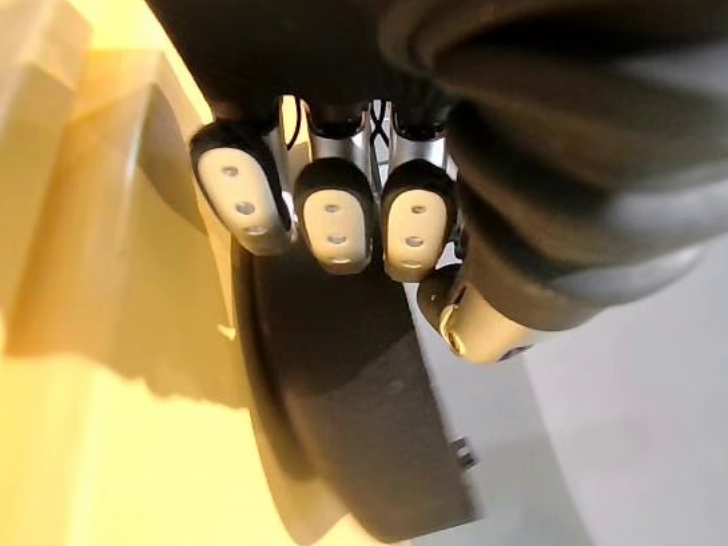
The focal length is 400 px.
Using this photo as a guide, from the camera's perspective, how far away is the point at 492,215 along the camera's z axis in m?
0.064

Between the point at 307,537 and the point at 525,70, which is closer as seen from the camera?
the point at 525,70

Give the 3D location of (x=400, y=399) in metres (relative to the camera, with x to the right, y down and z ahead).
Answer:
(0.013, 0.046, 0.143)

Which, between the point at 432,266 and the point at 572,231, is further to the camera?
the point at 432,266

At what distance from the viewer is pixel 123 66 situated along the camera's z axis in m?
0.079

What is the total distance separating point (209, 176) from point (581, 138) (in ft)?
0.245

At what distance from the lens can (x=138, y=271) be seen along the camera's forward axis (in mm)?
66

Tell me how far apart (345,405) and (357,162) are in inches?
3.29

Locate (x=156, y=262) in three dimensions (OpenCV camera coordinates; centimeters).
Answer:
(-3.6, -0.2, 7.3)

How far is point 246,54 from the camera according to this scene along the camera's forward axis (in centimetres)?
7.0

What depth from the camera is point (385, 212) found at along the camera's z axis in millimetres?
101

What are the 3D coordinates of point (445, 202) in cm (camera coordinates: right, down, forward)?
(2.0, -1.7, 9.7)

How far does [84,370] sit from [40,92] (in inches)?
1.60

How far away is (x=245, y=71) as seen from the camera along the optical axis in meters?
0.074

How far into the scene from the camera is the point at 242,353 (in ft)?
0.425

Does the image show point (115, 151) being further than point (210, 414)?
No

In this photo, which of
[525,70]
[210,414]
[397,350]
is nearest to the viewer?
[525,70]

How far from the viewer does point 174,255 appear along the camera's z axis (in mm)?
83

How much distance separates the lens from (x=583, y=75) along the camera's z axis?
0.126ft

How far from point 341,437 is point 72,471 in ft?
0.318

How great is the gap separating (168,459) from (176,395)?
0.067 ft

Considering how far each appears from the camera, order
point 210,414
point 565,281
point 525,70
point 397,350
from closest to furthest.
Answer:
point 525,70
point 565,281
point 210,414
point 397,350

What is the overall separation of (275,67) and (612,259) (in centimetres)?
6.2
